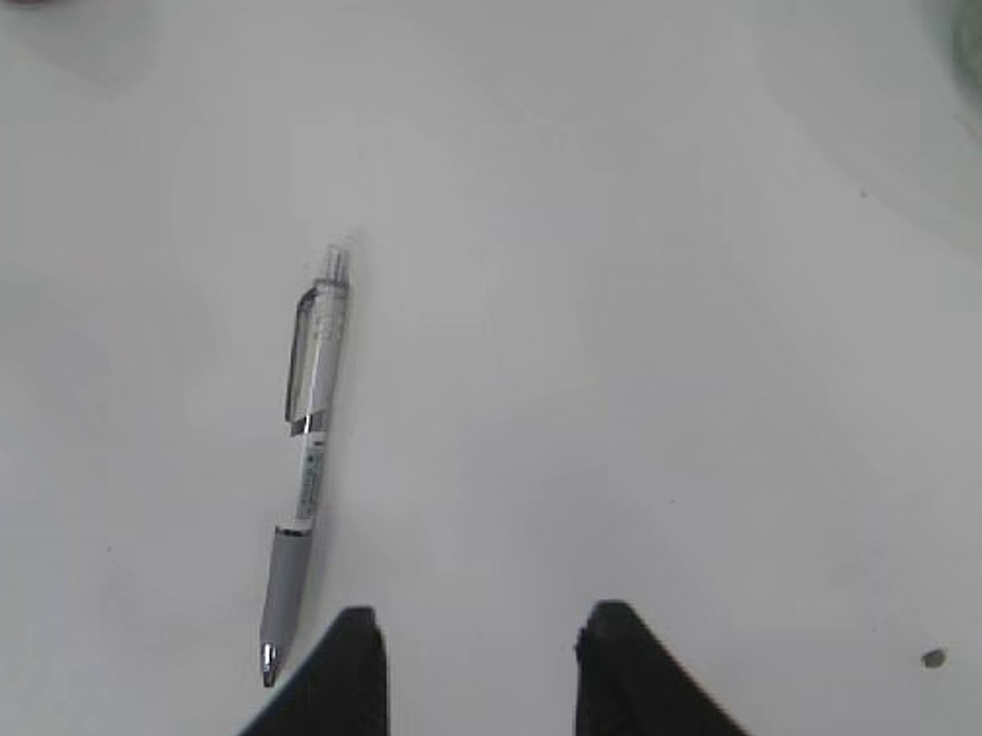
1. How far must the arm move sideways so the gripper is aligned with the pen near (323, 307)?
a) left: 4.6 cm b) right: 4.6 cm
a
